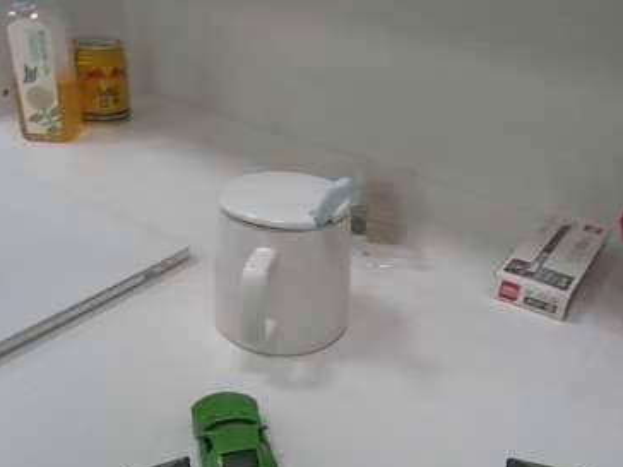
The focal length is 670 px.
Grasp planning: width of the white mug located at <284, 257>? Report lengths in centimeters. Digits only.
8.5
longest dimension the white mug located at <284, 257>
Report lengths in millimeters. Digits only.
122
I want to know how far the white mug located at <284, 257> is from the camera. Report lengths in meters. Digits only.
0.398
